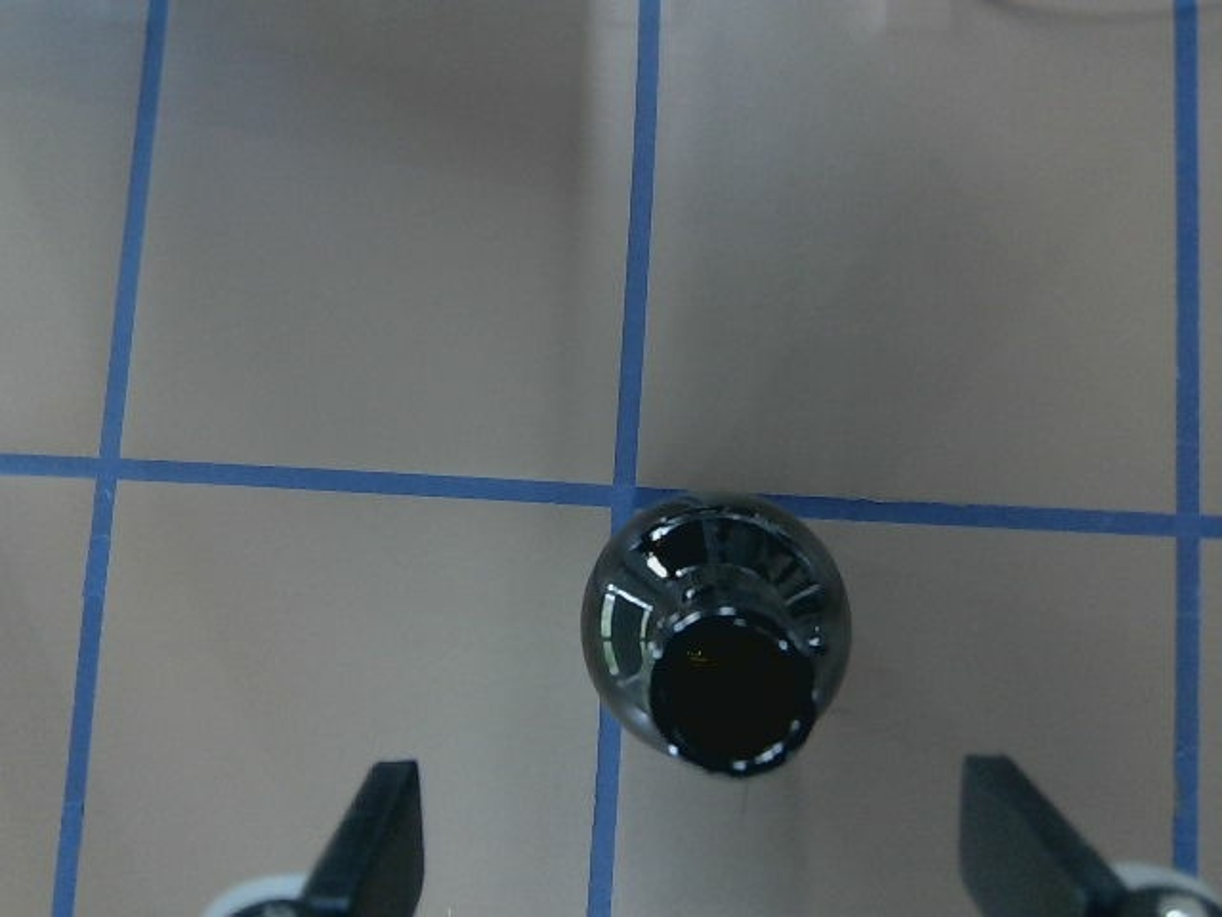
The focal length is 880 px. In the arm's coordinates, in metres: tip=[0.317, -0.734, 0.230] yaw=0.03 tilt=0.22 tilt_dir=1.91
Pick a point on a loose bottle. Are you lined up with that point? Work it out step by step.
Loose bottle: pixel (728, 639)
Where the gripper would land: (682, 647)
Gap right in the picture ≈ 0.007 m
Gap up in the picture ≈ 0.028 m
Picture right, in the arm's axes = (cos(yaw), sin(yaw)) = (cos(0.03), sin(0.03)) = (1.000, 0.030)
Picture up, in the arm's axes = (-sin(yaw), cos(yaw)) = (-0.030, 1.000)
Move = gap right × picture right + gap up × picture up = 0.007 × (1.000, 0.030) + 0.028 × (-0.030, 1.000) = (0.006, 0.028) m
Target = tip + move = (0.317, -0.734) + (0.006, 0.028) = (0.323, -0.706) m
Distance to move = √(0.006² + 0.028²) = 0.029 m
Lined up (within 0.02 m)? 0.029 ≥ 0.02, so no
